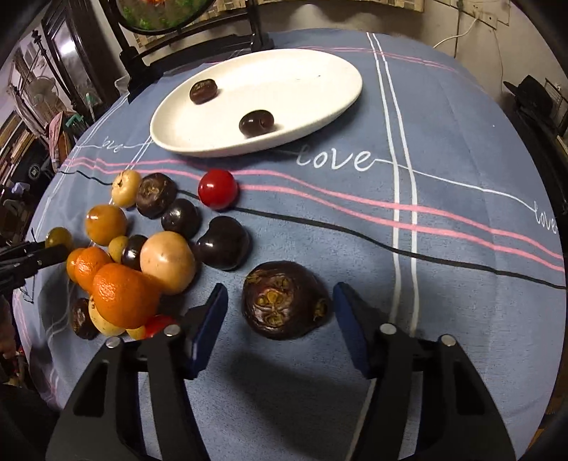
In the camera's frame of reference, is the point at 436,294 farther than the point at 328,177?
No

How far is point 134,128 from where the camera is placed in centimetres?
28.3

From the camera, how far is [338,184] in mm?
159

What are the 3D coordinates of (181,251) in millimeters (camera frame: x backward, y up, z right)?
(-132, -13, -66)

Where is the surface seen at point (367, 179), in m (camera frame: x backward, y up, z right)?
(-0.153, 0.039, 0.065)

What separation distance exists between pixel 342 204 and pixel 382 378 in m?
0.118

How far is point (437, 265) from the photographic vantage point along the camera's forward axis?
0.365 ft

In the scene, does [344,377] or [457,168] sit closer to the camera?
[344,377]

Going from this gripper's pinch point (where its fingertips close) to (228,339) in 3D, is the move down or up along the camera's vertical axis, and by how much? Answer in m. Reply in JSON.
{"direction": "down", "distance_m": 0.030}

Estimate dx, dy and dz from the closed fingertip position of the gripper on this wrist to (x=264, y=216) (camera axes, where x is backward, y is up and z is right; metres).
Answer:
(-0.026, 0.047, -0.013)

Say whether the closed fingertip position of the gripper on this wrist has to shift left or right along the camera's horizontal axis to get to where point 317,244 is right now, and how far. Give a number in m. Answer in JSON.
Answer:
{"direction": "right", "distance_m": 0.021}

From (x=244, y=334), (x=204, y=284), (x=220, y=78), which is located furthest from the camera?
(x=220, y=78)

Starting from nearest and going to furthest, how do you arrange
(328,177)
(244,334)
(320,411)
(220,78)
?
(320,411) → (244,334) → (328,177) → (220,78)

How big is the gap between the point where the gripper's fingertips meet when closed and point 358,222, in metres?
0.065

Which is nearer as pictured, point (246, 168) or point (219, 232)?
point (219, 232)

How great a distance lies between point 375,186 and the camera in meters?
0.149

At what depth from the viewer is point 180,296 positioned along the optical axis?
5.50 inches

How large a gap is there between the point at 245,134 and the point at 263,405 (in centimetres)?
20.8

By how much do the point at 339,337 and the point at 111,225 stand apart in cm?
20.2

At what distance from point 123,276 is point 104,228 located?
0.095 meters

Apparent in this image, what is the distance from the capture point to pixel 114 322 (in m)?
0.089

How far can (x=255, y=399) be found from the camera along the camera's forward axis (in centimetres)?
9.9

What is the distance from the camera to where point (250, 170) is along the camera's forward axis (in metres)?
0.177

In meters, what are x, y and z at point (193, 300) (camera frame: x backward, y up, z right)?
(-0.137, -0.048, -0.061)

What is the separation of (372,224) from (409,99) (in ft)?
0.586

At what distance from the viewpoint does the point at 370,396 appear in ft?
0.291

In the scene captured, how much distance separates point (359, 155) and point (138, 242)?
0.193 metres
